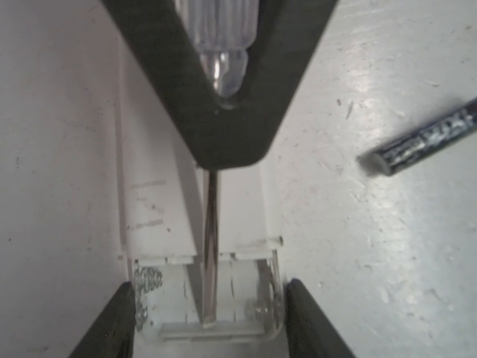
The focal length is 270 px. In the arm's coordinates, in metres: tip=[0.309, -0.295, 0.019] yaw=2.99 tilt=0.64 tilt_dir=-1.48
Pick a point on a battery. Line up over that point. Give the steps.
Battery: at (394, 156)
Where the gripper would land: (200, 298)
Gap right in the image ≈ 0.067 m
Gap up in the image ≈ 0.046 m
Image right, in the arm's axes = (cos(yaw), sin(yaw)) = (cos(2.99), sin(2.99)) = (-0.989, 0.151)
Image up, in the arm's axes = (-sin(yaw), cos(yaw)) = (-0.151, -0.989)
Move = gap right * image right + gap up * image up = 0.067 * (-0.989, 0.151) + 0.046 * (-0.151, -0.989) = (-0.073, -0.035) m
Target = tip + move = (0.309, -0.295) + (-0.073, -0.035) = (0.236, -0.330) m
Length of the move = sqrt((-0.073)^2 + (-0.035)^2) = 0.081 m
Lined up before moving (within 0.02 m)? 0.081 >= 0.02, so no
